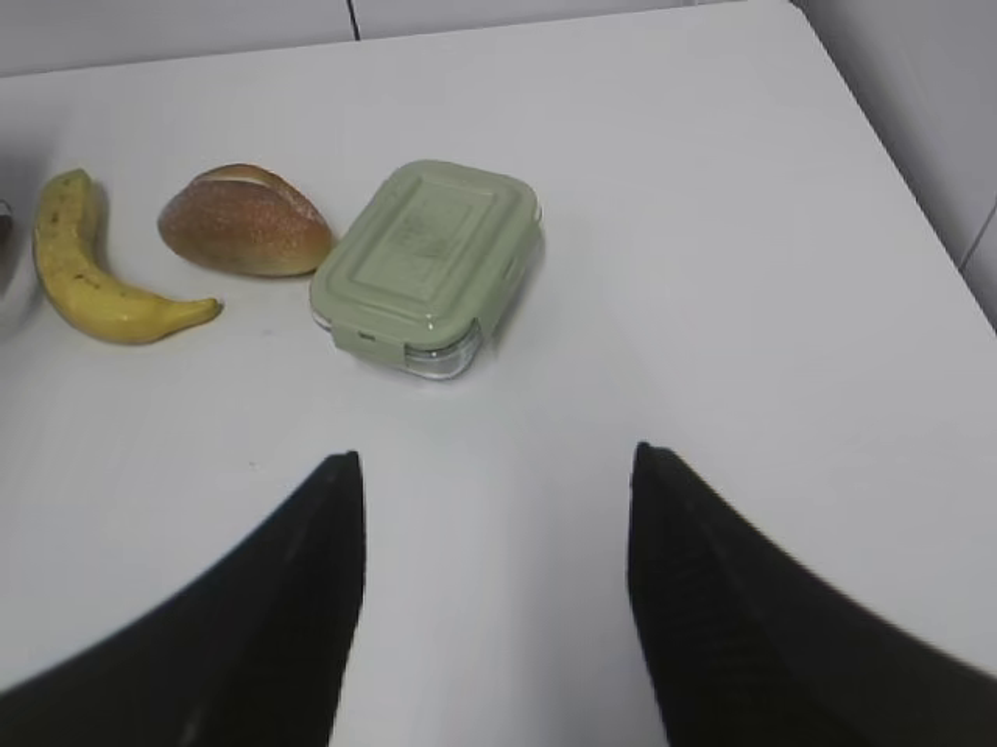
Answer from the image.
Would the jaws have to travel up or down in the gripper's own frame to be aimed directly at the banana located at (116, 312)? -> Down.
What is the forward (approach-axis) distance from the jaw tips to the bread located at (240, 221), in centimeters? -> ~37.3cm.
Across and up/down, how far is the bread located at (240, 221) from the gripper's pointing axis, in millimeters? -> Left by 152mm, then down by 55mm.
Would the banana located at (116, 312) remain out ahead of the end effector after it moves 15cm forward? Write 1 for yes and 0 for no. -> 1
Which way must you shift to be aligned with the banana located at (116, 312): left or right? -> Left.
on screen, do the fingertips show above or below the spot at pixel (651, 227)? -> Below.
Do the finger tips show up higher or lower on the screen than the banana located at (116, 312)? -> Lower.
